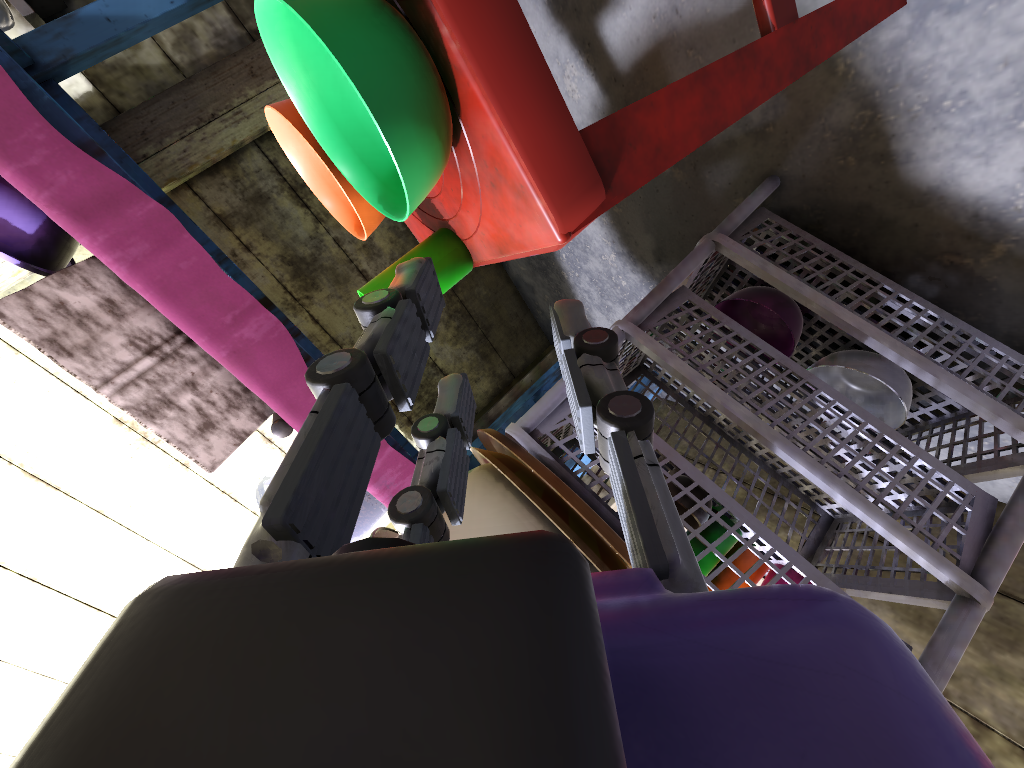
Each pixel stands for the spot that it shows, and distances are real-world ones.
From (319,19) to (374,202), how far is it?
111 mm

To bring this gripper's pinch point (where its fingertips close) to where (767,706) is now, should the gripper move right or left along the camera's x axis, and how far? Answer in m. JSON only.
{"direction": "right", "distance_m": 0.024}

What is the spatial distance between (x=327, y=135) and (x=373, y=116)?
0.370 feet

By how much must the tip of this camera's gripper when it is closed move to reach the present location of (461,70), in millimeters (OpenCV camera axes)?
(-23, -149, 49)

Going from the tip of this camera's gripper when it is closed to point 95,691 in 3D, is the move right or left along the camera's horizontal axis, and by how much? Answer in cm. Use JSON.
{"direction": "left", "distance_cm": 2.0}

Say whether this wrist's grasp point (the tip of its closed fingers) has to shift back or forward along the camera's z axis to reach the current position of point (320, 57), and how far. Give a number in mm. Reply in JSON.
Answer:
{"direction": "forward", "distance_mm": 87}

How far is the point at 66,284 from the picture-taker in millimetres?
457

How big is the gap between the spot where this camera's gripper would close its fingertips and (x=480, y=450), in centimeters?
26.8

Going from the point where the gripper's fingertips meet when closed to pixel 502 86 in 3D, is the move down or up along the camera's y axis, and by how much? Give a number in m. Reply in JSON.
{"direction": "up", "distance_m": 0.142}

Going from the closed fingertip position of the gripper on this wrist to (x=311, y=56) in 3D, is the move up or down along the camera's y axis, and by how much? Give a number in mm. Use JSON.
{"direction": "up", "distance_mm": 185}

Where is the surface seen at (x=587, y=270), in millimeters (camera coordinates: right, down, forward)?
(167, -251, 889)

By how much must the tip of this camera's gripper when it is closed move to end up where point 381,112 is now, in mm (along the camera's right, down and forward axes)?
(-58, -116, 33)

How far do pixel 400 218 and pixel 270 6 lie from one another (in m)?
0.111

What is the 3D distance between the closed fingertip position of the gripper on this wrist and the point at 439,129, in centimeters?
14.5

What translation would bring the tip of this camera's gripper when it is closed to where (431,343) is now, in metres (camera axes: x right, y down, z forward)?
(-0.224, -0.105, 0.980)

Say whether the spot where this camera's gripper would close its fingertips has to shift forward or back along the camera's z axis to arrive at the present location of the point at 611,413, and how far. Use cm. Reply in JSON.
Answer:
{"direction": "back", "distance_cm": 5.0}

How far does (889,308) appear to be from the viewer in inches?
18.99

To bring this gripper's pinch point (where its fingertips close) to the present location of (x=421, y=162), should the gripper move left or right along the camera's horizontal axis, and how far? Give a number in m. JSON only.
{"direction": "left", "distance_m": 0.045}

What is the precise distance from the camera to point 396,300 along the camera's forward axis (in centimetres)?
12.2

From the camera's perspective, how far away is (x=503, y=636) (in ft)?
0.067
